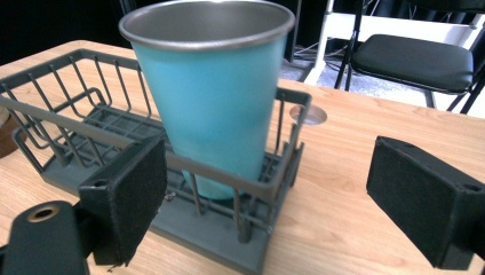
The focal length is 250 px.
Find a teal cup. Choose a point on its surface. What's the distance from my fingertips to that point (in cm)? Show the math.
Where the fingertips would meet: at (261, 151), depth ≈ 11.2 cm
Teal cup: at (207, 44), depth ≈ 9.4 cm
Forward = object depth − fingertip depth = 9.4 − 11.2 = -1.8 cm
Right of the fingertips ≈ -2.2 cm
Down from the fingertips ≈ -4.2 cm
Total distance = √(forward² + right² + down²) = √((-1.8)² + (-2.2)² + (-4.2)²) = 5.1 cm
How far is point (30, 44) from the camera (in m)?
1.027
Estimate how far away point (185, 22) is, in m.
0.157
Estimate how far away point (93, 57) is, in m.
0.240
